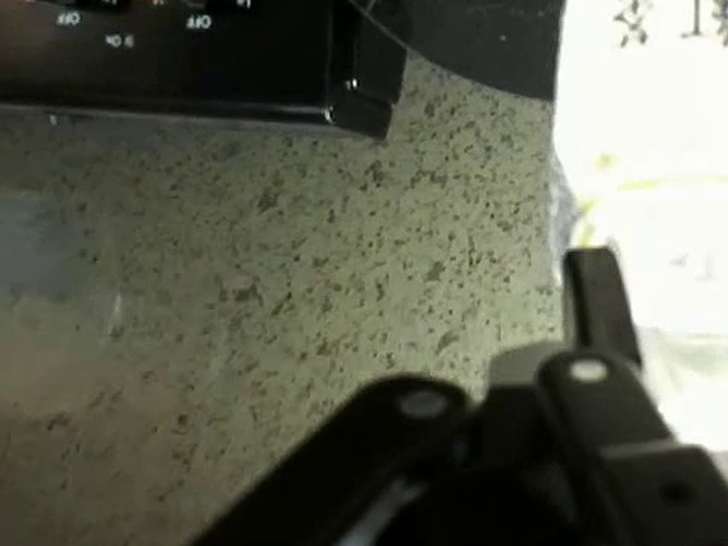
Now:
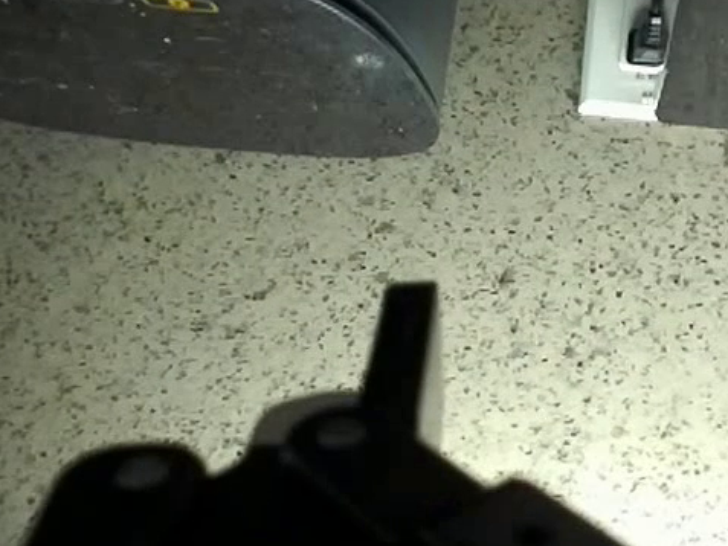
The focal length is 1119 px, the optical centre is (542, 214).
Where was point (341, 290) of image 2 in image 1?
out of view
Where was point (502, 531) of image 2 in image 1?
on the gripper
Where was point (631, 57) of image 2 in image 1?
out of view
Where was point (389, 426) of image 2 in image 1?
on the gripper
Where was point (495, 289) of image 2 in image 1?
out of view
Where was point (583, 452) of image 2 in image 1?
out of view
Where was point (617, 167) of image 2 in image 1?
out of view
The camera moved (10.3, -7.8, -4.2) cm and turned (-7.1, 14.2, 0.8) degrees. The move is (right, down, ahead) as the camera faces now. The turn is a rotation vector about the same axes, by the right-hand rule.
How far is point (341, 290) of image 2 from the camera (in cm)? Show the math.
Match in image 1: out of view, so can't triangulate
Estimated depth ≈ 56.9 cm
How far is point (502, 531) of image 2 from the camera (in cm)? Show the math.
Match in image 1: it moves with the camera, so can't triangulate
Estimated depth ≈ 9.2 cm
